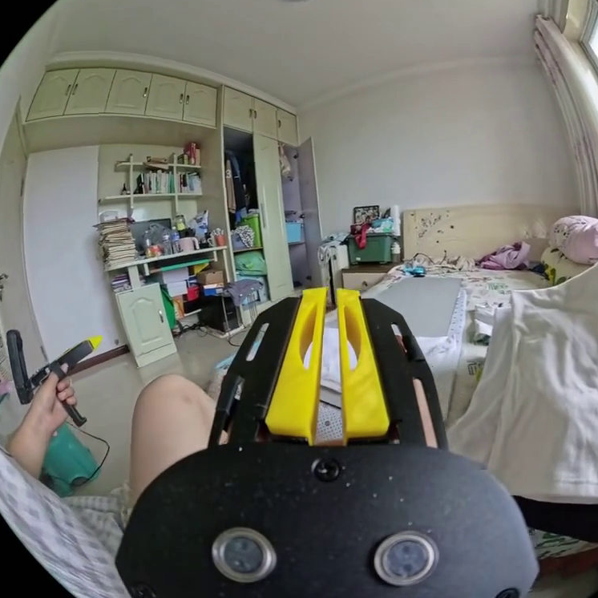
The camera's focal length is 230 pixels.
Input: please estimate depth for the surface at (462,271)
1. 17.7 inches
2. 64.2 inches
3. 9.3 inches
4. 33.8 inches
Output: 2
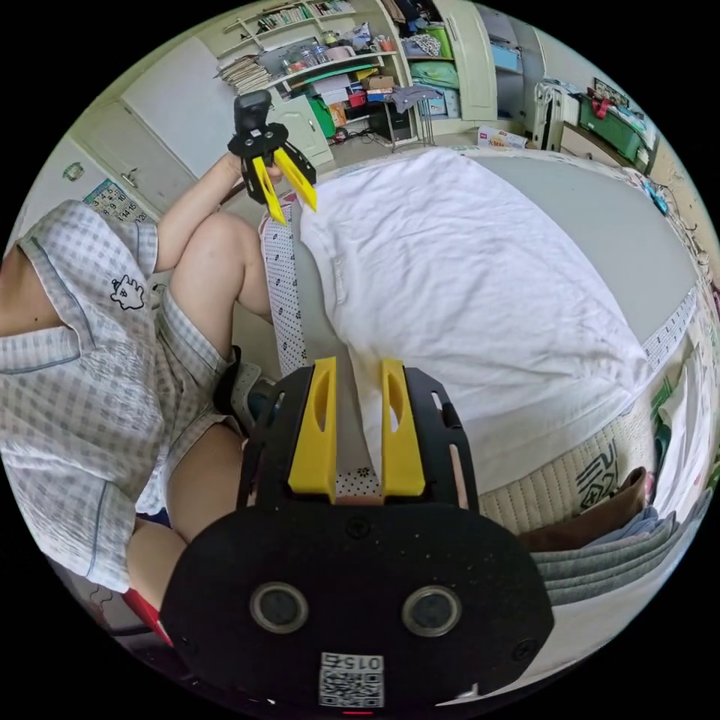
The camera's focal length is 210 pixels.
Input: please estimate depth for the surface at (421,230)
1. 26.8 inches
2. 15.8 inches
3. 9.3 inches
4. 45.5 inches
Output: 3
